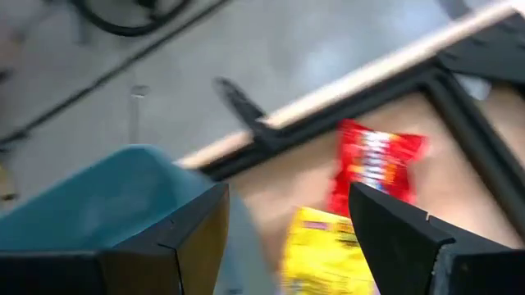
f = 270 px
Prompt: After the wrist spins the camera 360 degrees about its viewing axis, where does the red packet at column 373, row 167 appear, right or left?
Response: right

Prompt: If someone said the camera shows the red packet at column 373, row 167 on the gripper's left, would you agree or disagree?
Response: disagree

